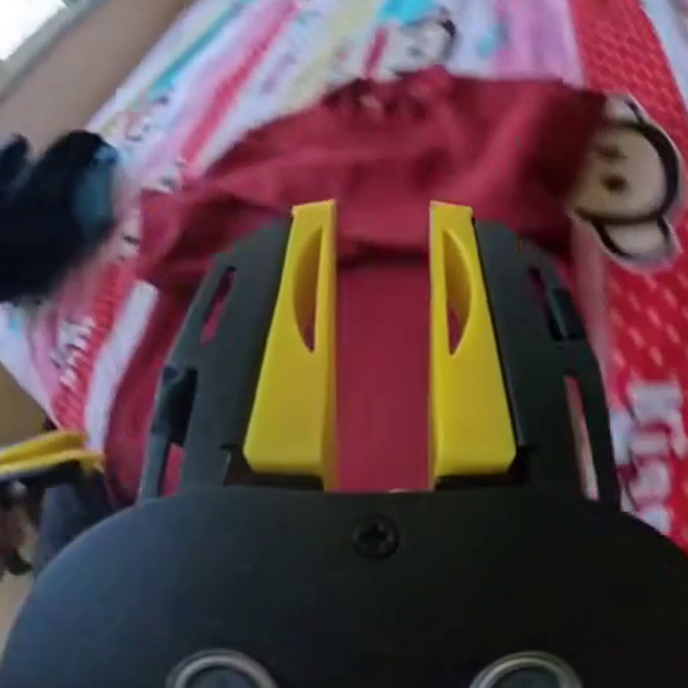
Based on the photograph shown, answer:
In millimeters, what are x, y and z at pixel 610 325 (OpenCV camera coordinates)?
(186, -3, 257)

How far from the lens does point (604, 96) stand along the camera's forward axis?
1.007ft

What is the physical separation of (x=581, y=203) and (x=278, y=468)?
337 millimetres

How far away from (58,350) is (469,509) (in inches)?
26.61

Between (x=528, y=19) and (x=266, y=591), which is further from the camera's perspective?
(x=528, y=19)

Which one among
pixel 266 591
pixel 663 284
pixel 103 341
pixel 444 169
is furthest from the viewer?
pixel 103 341

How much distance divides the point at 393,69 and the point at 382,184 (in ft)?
0.781

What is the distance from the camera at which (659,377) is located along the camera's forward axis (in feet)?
0.755

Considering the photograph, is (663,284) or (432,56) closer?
(663,284)

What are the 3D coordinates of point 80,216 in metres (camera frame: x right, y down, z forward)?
(-0.498, -0.204, 0.662)

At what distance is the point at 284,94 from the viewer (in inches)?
22.57

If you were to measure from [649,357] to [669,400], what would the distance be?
0.108ft

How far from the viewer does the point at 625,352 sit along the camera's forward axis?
0.804ft

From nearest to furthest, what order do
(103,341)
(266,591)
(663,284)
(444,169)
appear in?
(266,591), (663,284), (444,169), (103,341)

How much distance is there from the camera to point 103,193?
27.77 inches

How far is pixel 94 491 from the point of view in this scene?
44.9 centimetres

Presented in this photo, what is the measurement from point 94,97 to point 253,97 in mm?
1153

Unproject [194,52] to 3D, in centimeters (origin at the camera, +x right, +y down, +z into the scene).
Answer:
(-42.3, -74.1, 87.2)

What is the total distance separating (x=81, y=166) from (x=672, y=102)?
3.215ft

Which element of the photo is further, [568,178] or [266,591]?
[568,178]

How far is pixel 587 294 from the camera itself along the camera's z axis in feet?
0.897

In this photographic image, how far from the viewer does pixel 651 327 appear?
24.3 cm

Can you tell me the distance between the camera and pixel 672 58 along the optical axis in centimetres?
27.8
